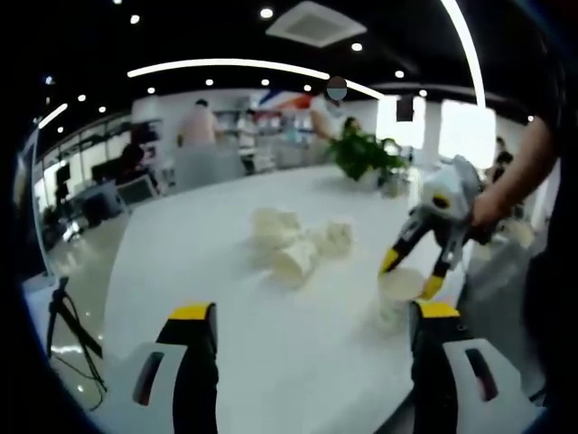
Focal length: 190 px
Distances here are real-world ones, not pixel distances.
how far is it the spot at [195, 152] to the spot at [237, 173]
Estimated: 31.4cm.
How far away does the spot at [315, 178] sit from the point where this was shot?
112.5cm from the camera.
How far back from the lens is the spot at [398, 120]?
196.8cm or so.
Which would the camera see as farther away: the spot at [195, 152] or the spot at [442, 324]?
The spot at [195, 152] is further away.
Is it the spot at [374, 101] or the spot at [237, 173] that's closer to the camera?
That's the spot at [237, 173].
